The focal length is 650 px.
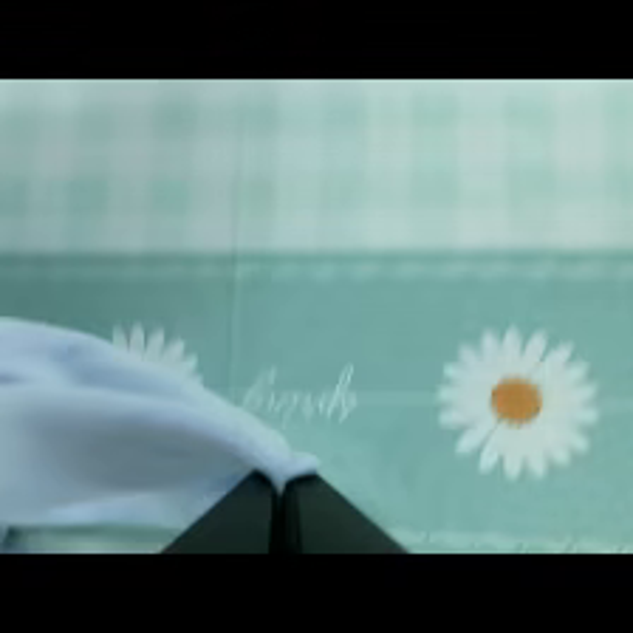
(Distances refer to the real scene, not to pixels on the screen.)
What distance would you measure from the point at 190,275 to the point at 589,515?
1.231ft

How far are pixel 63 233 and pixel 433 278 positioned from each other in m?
0.337

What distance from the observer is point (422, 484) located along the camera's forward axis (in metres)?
0.512

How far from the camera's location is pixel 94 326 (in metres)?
0.581

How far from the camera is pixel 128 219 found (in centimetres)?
59.3

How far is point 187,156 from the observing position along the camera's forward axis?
59.4 centimetres

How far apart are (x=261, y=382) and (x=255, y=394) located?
1.1 centimetres

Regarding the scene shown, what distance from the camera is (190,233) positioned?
581 mm

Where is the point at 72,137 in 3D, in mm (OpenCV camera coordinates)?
(-192, -204, 616)

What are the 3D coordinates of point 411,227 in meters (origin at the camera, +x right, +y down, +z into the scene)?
(0.116, -0.105, 0.549)

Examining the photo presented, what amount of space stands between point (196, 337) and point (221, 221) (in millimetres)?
107

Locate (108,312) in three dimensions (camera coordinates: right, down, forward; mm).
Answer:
(-149, -35, 581)

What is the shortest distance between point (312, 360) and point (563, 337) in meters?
0.200

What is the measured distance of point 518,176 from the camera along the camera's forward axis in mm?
542

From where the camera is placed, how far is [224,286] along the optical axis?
56.7 cm

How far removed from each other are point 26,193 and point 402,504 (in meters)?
0.442

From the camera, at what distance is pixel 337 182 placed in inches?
22.36

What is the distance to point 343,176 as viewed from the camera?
56.8 centimetres
